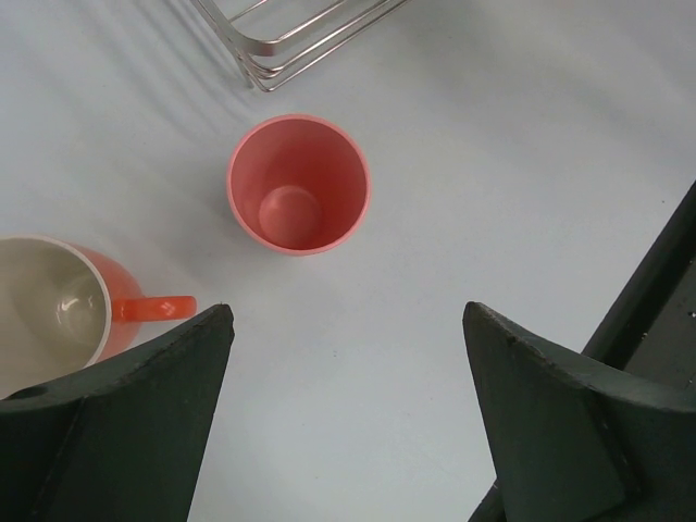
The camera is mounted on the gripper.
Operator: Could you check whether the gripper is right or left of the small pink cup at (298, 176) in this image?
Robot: right
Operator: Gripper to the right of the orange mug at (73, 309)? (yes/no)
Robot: yes
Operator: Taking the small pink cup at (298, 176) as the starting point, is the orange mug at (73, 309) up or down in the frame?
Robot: down
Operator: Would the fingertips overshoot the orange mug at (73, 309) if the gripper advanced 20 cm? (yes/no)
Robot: yes
